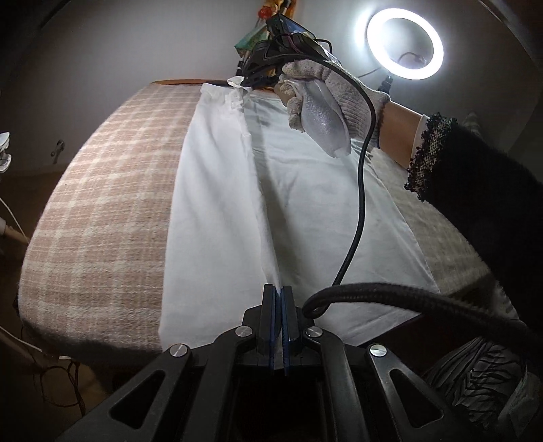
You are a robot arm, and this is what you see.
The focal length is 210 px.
What's the straight distance from the white shirt at (x=217, y=211) over to point (x=414, y=276)?
[a] 9.9 inches
[b] 31.3 inches
[c] 17.6 inches
[d] 5.5 inches
[a]
The plaid blanket at (x=112, y=190) is how far from point (x=120, y=295)?
[a] 4.8 inches
[b] 7.4 inches
[c] 3.1 inches
[a]
i need the depth for the plaid blanket at (x=112, y=190)
[a] 6.9 inches
[b] 13.3 inches
[a]
If I drew a straight line from point (x=263, y=340) to point (x=163, y=323), how long would it be?
[a] 16.0 inches
[b] 3.7 inches
[c] 7.7 inches
[b]
Which one is farther, camera-wise: the white shirt at (x=217, y=211) or point (x=414, y=276)?
[a] the white shirt at (x=217, y=211)
[b] point (x=414, y=276)
[b]
